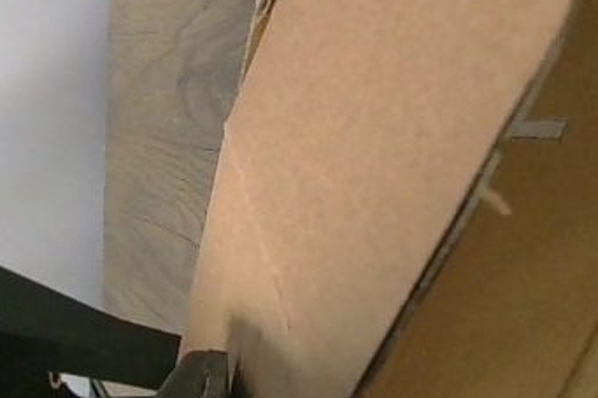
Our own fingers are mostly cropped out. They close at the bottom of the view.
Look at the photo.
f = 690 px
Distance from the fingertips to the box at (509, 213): 0.065 m.
